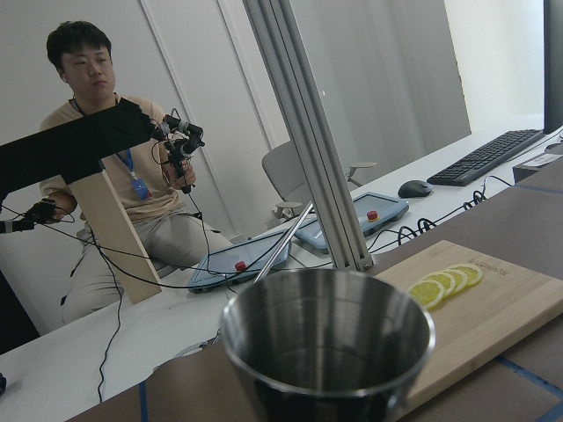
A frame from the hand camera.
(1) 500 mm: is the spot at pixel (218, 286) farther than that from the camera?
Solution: yes
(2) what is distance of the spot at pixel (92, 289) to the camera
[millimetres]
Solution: 1360 mm, roughly.
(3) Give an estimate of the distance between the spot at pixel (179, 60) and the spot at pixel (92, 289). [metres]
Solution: Somewhere around 1.539 m.
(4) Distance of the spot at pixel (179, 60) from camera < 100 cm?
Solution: no
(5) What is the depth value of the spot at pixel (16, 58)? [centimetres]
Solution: That's 209.3 cm.
